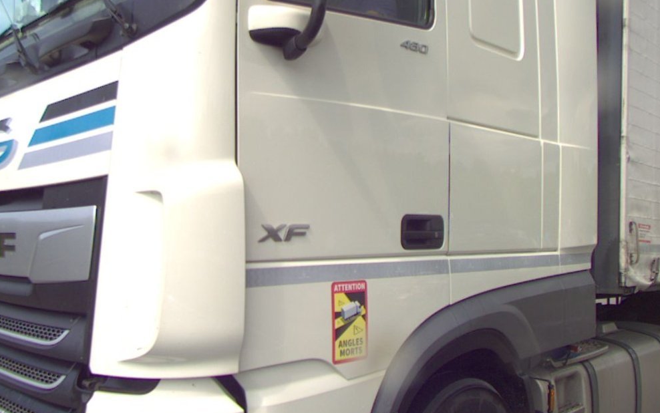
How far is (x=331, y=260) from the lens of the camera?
216 centimetres

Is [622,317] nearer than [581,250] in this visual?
No

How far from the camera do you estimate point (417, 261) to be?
239 centimetres

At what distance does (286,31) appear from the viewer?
1.75m

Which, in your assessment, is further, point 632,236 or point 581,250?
point 632,236

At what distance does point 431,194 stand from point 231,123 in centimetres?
98

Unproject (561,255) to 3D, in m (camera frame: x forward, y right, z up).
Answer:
(3.22, 1.05, -0.22)

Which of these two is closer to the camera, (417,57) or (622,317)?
(417,57)

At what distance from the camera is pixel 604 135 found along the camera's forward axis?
3.62 metres

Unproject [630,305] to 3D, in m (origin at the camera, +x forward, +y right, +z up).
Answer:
(5.57, 2.35, -0.76)

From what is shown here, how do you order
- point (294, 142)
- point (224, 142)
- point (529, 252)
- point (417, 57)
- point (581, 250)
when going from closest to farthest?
point (294, 142), point (224, 142), point (417, 57), point (529, 252), point (581, 250)

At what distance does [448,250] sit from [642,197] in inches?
81.6

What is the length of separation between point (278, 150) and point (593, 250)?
2314mm

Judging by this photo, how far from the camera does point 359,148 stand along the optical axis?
197 centimetres

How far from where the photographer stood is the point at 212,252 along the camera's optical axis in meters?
1.93

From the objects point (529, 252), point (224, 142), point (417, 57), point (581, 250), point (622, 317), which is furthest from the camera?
point (622, 317)

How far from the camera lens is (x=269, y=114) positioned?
1750 millimetres

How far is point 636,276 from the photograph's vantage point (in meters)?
3.94

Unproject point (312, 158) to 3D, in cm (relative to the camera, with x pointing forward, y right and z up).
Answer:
(179, -5, 12)

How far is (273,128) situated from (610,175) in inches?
108

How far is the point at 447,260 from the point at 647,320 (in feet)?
10.5

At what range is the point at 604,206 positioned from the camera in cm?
384

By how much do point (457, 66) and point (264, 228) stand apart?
4.47ft
